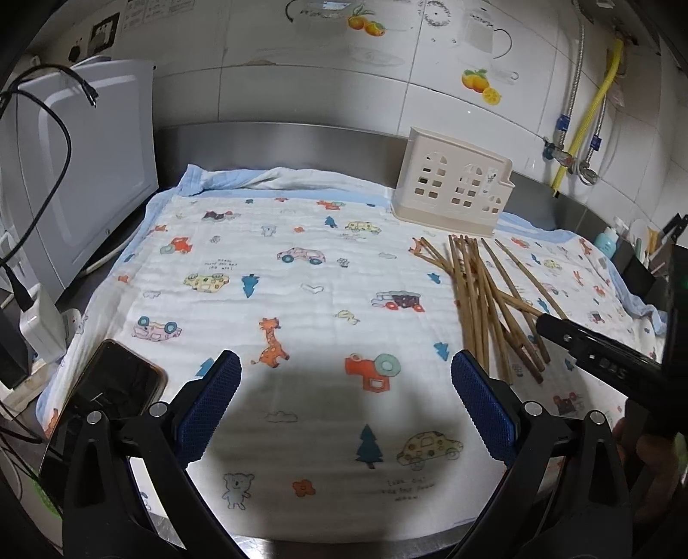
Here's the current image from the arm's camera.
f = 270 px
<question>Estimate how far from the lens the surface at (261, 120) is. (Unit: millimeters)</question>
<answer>approximately 392 millimeters</answer>
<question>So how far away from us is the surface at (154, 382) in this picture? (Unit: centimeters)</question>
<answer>approximately 14.4 centimeters</answer>
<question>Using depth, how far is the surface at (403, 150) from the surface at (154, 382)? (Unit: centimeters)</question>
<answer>approximately 48.4 centimeters</answer>
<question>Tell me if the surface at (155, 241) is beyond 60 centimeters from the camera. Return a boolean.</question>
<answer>false</answer>
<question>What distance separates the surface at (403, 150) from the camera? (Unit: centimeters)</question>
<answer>approximately 43.1 centimeters</answer>
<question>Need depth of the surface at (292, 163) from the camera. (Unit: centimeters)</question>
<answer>approximately 42.9 centimeters</answer>
